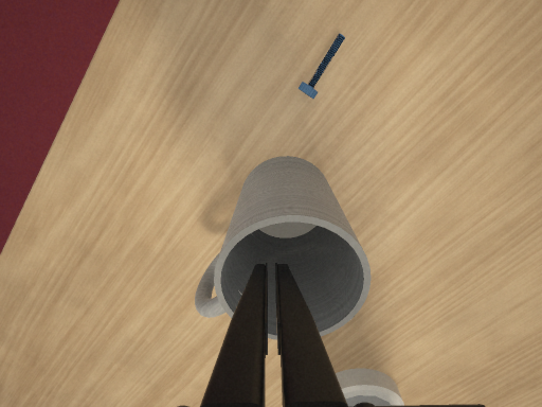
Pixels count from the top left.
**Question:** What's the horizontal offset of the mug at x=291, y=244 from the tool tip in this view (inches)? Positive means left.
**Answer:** -0.6

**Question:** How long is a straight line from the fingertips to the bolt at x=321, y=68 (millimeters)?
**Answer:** 128

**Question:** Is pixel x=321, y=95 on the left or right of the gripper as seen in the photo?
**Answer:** right

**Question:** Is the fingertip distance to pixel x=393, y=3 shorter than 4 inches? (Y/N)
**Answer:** N

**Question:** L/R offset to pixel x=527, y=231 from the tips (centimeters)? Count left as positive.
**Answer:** -20.3

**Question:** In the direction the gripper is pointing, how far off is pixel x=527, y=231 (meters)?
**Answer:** 0.096

